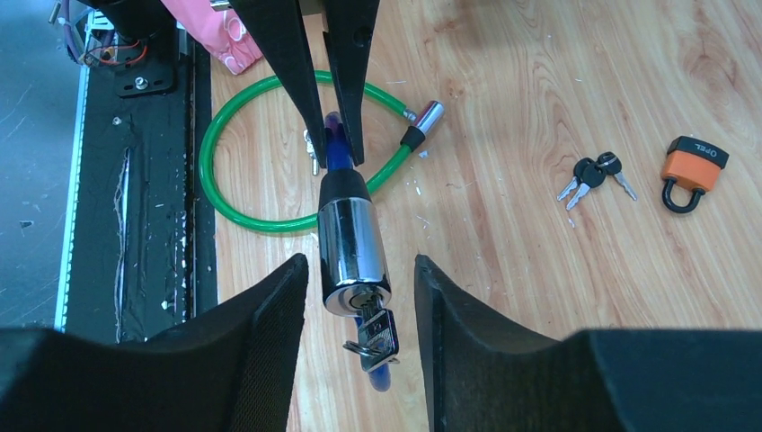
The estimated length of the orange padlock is 7 centimeters.
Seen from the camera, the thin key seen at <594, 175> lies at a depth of 38 centimeters.
